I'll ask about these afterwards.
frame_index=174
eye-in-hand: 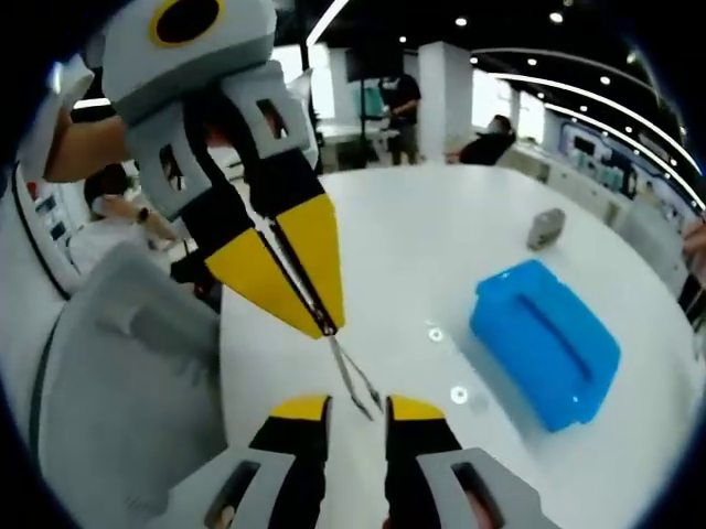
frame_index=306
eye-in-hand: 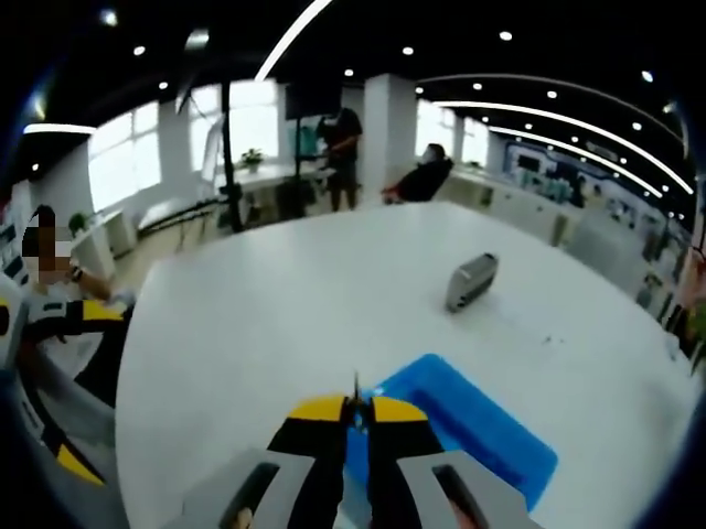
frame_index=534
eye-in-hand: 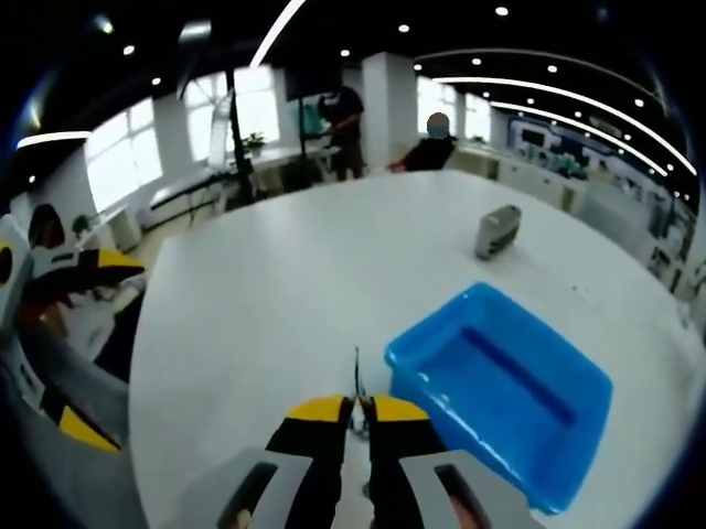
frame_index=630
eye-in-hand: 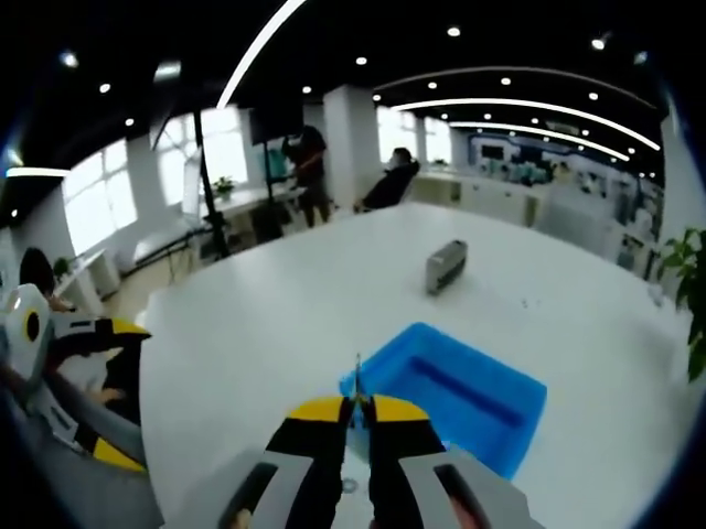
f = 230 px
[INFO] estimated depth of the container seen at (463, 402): 210 millimetres
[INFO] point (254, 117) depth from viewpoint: 1317 millimetres
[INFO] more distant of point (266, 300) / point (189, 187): point (189, 187)
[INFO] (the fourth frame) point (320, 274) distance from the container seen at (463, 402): 376 millimetres
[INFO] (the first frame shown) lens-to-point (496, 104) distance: 3136 millimetres
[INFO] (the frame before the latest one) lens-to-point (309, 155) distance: 1698 millimetres
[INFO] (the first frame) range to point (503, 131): 1233 millimetres
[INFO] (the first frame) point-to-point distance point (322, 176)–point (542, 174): 3443 millimetres
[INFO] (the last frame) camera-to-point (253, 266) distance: 571 millimetres
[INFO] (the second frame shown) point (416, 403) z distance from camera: 206 millimetres
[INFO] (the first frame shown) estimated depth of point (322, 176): 646 millimetres
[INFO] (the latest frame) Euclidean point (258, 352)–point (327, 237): 477 millimetres
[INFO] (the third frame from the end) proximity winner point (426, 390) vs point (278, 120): point (426, 390)
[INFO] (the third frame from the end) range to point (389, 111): 2936 millimetres
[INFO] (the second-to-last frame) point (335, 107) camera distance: 1769 millimetres
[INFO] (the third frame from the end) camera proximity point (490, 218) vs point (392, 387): point (392, 387)
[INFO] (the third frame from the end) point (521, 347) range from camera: 265 millimetres
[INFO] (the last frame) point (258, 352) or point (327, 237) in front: point (258, 352)
